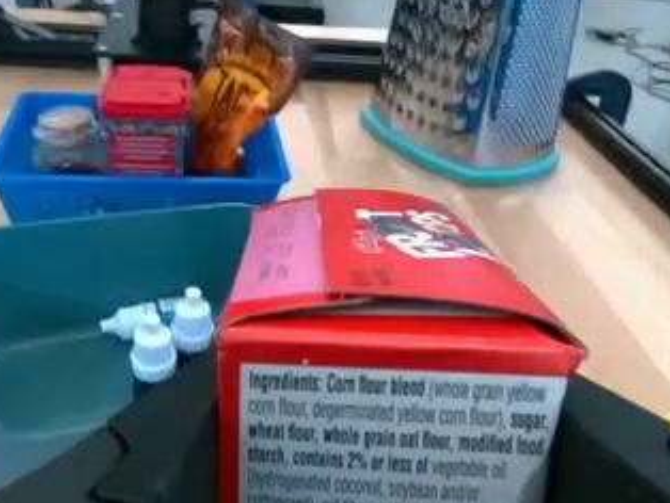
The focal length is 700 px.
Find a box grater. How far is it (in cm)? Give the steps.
Pixel: (466, 105)
Endpoints: (398, 3), (573, 36)
Size in the image = sqrt((573 - 398)^2 + (36 - 3)^2) = 178 px
True size ≈ 12.9 cm
Depth = focal length * true size / size in the image = 700 * 12.9 / 178 = 50.7 cm
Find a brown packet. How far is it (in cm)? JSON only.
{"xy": [257, 54], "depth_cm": 38.9}
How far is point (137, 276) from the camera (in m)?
0.323
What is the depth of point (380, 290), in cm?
8.6
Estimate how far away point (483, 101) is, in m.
0.489
